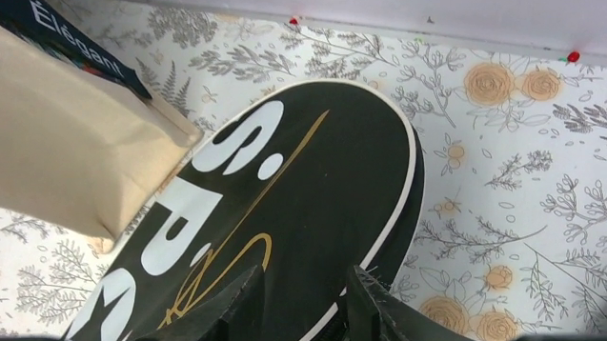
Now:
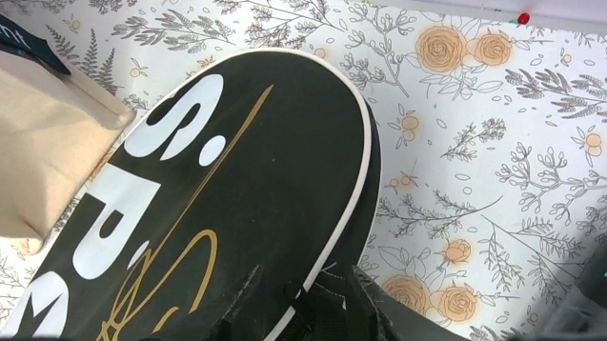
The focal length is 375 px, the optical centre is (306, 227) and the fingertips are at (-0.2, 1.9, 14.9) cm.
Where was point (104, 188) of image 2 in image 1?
[172, 197]
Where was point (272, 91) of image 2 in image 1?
[327, 116]
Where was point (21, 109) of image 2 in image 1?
[112, 126]
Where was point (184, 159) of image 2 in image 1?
[245, 174]
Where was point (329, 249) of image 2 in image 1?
[374, 256]
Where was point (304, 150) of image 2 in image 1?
[356, 170]
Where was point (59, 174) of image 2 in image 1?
[134, 184]
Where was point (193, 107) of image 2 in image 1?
[255, 129]
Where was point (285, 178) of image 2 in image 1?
[337, 194]
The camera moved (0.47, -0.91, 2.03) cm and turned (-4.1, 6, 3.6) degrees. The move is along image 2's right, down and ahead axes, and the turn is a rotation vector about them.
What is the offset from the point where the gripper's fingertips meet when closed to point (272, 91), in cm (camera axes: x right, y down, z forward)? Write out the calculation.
In image 1: (327, 116)
Lens distortion: small
Corrected for the turn = (327, 116) rotated by (4.1, -6, -3.6) degrees = (280, 86)
Parallax in x = 280 - 272 = 8 px, too small to triangulate
Estimated depth: about 21.4 cm
Right of the camera = (x - centre x) * depth / focal length = (272 - 306) * 21.4 / 375 = -1.9 cm
Down from the camera = (y - centre y) * depth / focal length = (91 - 227) * 21.4 / 375 = -7.8 cm
From the fingertips = (right, down, depth) - fingertips = (-1.9, -7.8, 21.4) - (-0.2, 1.9, 14.9) = (-1.7, -9.7, 6.5) cm
Between the fingers? no
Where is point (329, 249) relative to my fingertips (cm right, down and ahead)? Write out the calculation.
In image 1: (374, 256)
Lens distortion: small
Corrected for the turn = (374, 256) rotated by (4.1, -6, -3.6) degrees = (335, 226)
Parallax in y = 226 - 249 = -23 px
Pixels from centre = 226 - 227 = -1 px
Depth = (focal length * move down - pixels from centre * move ahead) / parallax = (375 * (-0.91) - (-1) * 2.03) / (-23) = (-341.25 - (-2.03)) / (-23) = -339.22 / (-23) = 14.7 cm
Right of the camera = (x - centre x) * depth / focal length = (329 - 306) * 14.7 / 375 = 0.9 cm
Down from the camera = (y - centre y) * depth / focal length = (249 - 227) * 14.7 / 375 = 0.9 cm
From the fingertips = (right, down, depth) - fingertips = (0.9, 0.9, 14.7) - (-0.2, 1.9, 14.9) = (1.1, -1.0, -0.2) cm
Between the fingers? maybe
